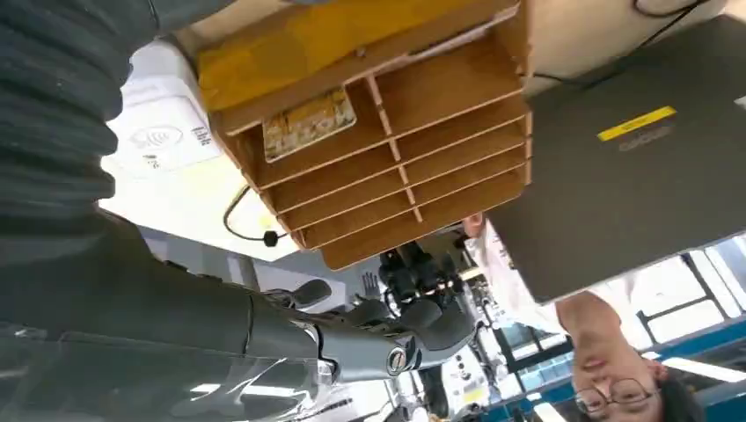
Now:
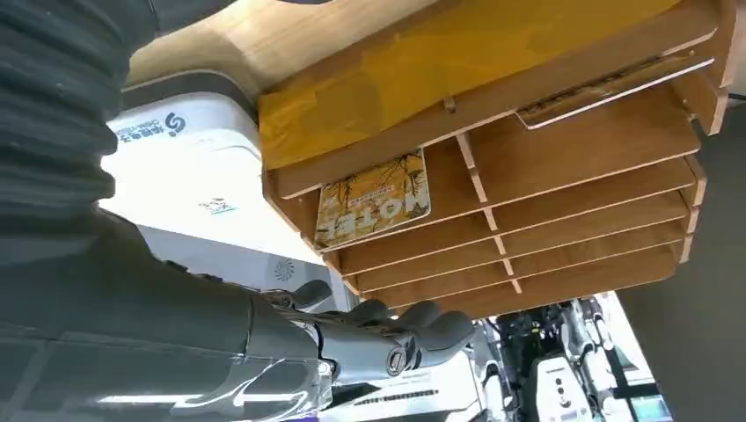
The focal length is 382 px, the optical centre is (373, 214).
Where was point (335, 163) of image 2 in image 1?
[273, 102]
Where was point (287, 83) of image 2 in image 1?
[222, 42]
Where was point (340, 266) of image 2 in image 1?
[274, 204]
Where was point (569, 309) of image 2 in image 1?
[461, 292]
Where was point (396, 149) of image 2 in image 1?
[323, 85]
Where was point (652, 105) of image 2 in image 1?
[493, 62]
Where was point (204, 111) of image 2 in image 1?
[152, 57]
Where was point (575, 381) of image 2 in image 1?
[473, 357]
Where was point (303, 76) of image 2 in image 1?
[236, 36]
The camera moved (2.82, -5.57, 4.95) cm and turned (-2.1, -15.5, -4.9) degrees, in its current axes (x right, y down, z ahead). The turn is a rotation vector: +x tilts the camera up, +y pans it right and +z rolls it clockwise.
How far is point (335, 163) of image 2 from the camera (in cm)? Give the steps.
In image 1: (273, 102)
Lens distortion: small
With the camera's turn undone = (273, 102) rotated by (2.1, 15.5, 4.9) degrees = (388, 86)
Parallax in y = 86 - 163 = -77 px
Pixels from centre = 86 - 214 = -128 px
Depth = (focal length * move down - pixels from centre * move ahead) / parallax = (382 * (-5.57) - (-128) * 4.95) / (-77) = (-2127.74 - (-633.6)) / (-77) = -1494.14 / (-77) = 19.4 cm
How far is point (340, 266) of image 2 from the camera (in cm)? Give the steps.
In image 1: (274, 204)
Lens distortion: small
With the camera's turn undone = (274, 204) rotated by (2.1, 15.5, 4.9) degrees = (381, 187)
Parallax in y = 187 - 266 = -79 px
Pixels from centre = 187 - 214 = -27 px
Depth = (focal length * move down - pixels from centre * move ahead) / parallax = (382 * (-5.57) - (-27) * 4.95) / (-79) = (-2127.74 - (-133.65)) / (-79) = -1994.09 / (-79) = 25.2 cm
